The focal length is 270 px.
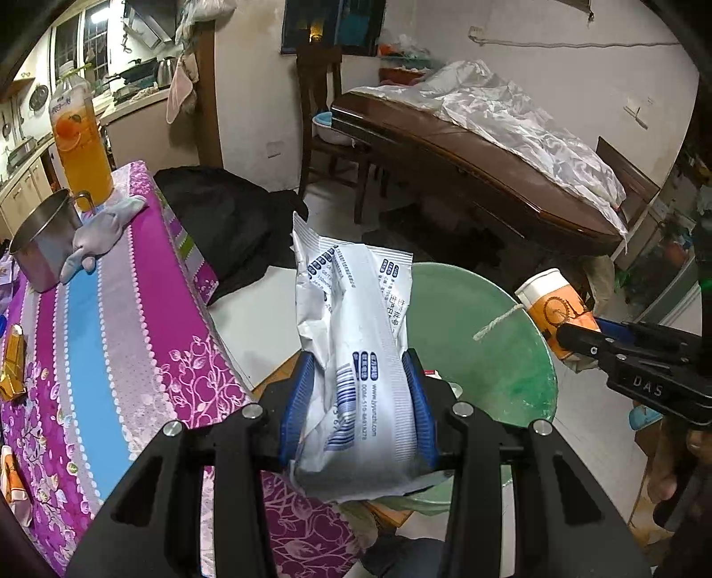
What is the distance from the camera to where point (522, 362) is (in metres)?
0.27

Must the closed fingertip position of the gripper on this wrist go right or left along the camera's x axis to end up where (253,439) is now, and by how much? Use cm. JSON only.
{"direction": "left", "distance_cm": 2.9}

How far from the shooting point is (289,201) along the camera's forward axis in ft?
4.83

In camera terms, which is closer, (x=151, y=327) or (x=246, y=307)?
(x=151, y=327)

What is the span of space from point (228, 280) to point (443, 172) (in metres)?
0.97

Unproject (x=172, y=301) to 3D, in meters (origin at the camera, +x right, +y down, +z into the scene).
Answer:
(-0.183, 0.008, 0.222)

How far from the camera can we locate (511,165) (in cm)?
52.7

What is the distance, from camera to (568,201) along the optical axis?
0.48m

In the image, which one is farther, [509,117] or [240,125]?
[240,125]

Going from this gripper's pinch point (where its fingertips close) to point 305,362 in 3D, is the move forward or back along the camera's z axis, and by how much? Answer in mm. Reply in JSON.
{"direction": "back", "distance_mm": 29}

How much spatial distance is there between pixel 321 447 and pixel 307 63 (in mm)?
1573

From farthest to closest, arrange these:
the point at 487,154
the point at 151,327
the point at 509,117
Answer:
the point at 509,117 → the point at 487,154 → the point at 151,327

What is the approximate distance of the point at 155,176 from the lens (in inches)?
43.27

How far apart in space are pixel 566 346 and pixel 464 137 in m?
0.64

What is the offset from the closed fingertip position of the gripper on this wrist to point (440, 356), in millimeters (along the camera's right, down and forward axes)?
(107, 48, 211)

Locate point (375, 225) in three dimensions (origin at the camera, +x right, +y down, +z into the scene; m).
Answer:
(0.095, -0.384, 1.498)

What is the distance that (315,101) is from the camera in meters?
1.21

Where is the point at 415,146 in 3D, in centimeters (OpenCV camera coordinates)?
(12.7, -32.9, 53.6)

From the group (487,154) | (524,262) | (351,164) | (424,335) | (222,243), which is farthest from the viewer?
(351,164)

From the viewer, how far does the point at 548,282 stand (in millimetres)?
185

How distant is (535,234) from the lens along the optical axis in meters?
0.44

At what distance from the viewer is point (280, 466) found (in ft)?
0.20

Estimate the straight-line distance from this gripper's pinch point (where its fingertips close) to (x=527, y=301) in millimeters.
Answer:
156

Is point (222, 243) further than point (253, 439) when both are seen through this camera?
Yes

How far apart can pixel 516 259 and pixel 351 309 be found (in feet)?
5.27

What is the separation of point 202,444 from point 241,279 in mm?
1173

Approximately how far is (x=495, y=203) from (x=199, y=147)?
5.000 feet
